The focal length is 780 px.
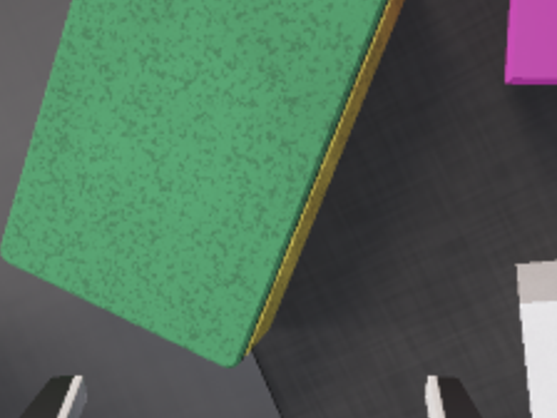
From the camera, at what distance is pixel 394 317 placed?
223 mm

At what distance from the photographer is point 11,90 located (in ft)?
0.792

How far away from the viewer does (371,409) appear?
0.753 ft

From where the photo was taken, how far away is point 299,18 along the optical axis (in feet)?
0.600

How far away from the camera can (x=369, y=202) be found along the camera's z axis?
219mm

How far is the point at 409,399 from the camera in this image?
226mm

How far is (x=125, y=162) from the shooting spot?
20.2 cm

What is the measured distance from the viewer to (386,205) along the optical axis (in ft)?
0.713

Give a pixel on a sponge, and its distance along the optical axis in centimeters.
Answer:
[200,103], 19.3 centimeters
